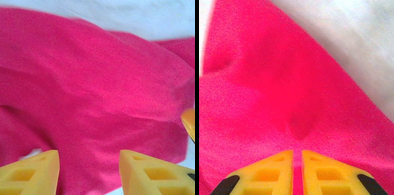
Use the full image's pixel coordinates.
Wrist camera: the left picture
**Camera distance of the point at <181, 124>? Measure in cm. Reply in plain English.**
The point at <181, 124> lies at roughly 28.2cm from the camera.

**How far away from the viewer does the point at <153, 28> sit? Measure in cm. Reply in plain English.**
Measured from the camera, the point at <153, 28> is 21.5cm away.

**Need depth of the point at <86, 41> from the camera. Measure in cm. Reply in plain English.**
The point at <86, 41> appears at a camera distance of 16.5cm.

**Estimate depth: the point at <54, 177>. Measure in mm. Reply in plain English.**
The depth of the point at <54, 177> is 81mm.

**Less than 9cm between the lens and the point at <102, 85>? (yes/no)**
No

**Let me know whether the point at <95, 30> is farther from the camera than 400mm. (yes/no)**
No

